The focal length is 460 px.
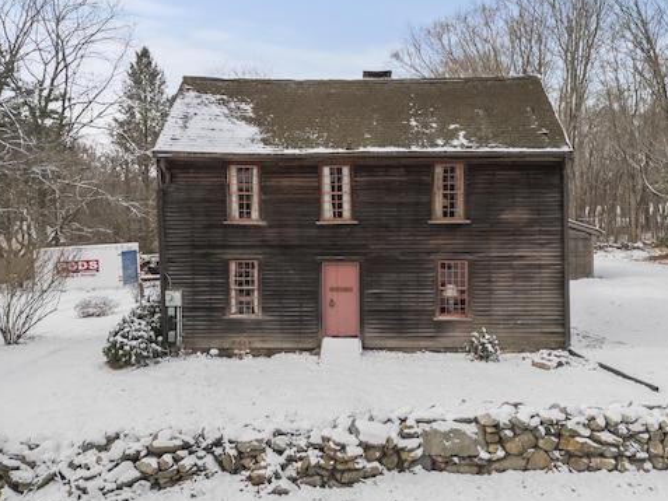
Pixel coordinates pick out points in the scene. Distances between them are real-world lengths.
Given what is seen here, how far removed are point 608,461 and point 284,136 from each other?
34.9ft

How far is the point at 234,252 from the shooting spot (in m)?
13.1

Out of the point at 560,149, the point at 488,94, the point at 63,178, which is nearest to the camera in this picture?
the point at 560,149

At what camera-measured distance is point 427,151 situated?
12111 mm

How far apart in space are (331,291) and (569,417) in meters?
6.65

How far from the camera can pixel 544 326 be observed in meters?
12.7

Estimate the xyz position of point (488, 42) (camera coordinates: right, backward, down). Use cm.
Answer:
(1138, -3295, -1537)

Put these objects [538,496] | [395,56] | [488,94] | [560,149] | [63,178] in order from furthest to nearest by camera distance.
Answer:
[395,56] > [63,178] > [488,94] > [560,149] > [538,496]

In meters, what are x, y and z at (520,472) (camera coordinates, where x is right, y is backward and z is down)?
(3.45, -8.58, 4.09)

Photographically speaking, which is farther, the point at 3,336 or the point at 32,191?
the point at 32,191

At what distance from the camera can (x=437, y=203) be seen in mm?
12755

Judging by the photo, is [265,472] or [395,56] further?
[395,56]

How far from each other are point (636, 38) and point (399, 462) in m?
37.6

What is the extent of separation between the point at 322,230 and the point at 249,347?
12.6 ft

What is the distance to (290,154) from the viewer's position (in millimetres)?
12391

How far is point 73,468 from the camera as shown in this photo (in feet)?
27.8

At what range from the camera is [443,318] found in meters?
12.9

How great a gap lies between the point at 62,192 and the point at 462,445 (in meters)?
24.3

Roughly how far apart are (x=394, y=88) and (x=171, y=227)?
321 inches

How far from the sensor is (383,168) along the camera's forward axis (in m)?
12.8

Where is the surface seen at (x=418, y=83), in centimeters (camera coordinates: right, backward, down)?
(279, -1497, -555)

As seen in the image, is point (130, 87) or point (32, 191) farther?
point (130, 87)

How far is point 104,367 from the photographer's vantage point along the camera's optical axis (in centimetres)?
1217
